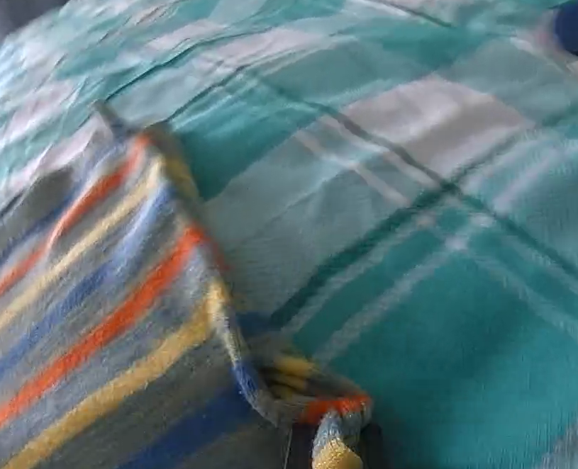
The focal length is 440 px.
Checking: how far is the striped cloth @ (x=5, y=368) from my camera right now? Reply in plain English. The depth of the striped cloth @ (x=5, y=368) is 15.1 cm.
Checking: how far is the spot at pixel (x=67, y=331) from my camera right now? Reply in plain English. The depth of the spot at pixel (x=67, y=331) is 15.1 cm.
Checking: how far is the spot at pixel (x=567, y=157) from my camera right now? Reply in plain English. The depth of the spot at pixel (x=567, y=157) is 16.5 cm.
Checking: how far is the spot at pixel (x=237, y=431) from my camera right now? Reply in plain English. The depth of the spot at pixel (x=237, y=431) is 10.9 cm.
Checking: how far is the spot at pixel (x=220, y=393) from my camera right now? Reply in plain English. The depth of the spot at pixel (x=220, y=393) is 11.6 cm.
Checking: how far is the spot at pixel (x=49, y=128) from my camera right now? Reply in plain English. The depth of the spot at pixel (x=49, y=128) is 31.9 cm.
